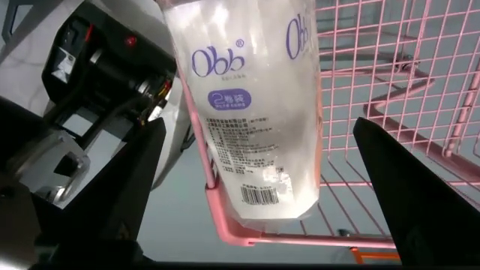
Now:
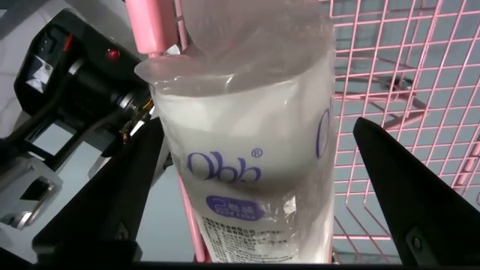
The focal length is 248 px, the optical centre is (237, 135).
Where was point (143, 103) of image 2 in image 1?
[158, 90]
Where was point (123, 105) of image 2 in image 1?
[140, 91]
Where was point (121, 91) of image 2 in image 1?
[138, 79]
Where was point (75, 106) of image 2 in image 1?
[96, 93]
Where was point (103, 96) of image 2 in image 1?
[121, 83]
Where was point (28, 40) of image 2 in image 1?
[53, 32]
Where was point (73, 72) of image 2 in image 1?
[94, 61]
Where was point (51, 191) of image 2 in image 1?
[80, 169]
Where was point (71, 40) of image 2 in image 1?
[92, 30]
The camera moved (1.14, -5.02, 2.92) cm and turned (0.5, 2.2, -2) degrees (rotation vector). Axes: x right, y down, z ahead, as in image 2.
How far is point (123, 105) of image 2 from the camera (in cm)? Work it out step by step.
Same point in image 1: (140, 91)
Lens distortion: small
Corrected for the turn = (140, 91) rotated by (-0.5, -2.2, 2) degrees = (131, 89)
Shift in y = 89 - 105 = -16 px
Pixels from centre = 89 - 135 = -46 px
Depth = (focal length * move down - pixels from centre * move ahead) / shift = (248 * (-5.02) - (-46) * 2.92) / (-16) = (-1244.96 - (-134.32)) / (-16) = -1110.64 / (-16) = 69.4 cm
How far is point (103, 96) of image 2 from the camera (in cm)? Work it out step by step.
Same point in image 1: (121, 83)
Lens distortion: small
Corrected for the turn = (121, 83) rotated by (-0.5, -2.2, 2) degrees = (111, 80)
Shift in y = 80 - 96 = -16 px
Pixels from centre = 80 - 135 = -55 px
Depth = (focal length * move down - pixels from centre * move ahead) / shift = (248 * (-5.02) - (-55) * 2.92) / (-16) = (-1244.96 - (-160.6)) / (-16) = -1084.36 / (-16) = 67.8 cm
